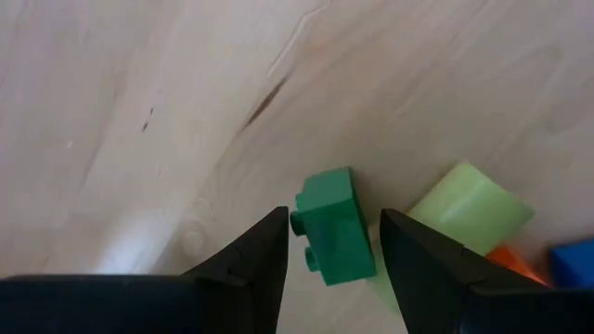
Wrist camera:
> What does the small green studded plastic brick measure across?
roughly 2cm
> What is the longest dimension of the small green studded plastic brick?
roughly 4cm
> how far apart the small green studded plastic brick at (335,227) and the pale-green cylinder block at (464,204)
roughly 5cm
